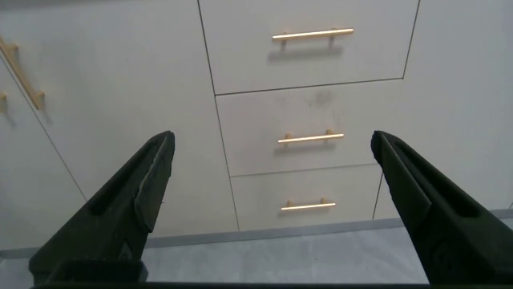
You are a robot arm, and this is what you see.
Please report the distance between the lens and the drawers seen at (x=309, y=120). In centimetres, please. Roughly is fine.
Around 61 cm
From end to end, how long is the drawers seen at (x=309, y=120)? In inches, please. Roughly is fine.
Around 16 in
